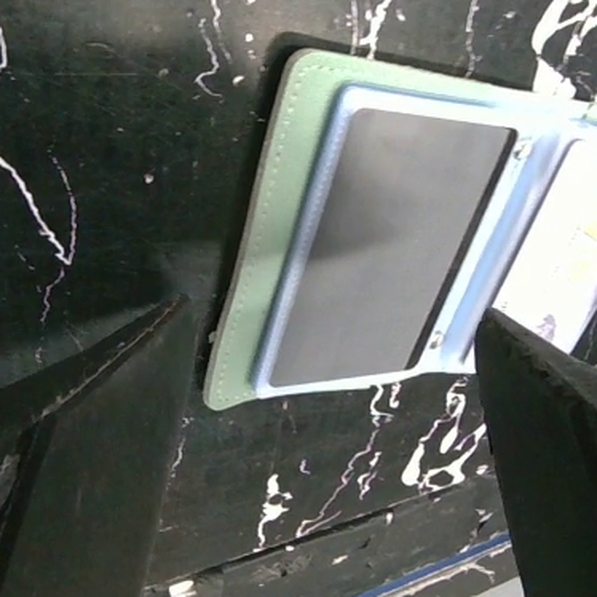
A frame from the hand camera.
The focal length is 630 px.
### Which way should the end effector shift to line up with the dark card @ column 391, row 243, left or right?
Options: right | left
right

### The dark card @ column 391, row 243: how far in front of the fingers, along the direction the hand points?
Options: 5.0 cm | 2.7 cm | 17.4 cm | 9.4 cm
2.7 cm

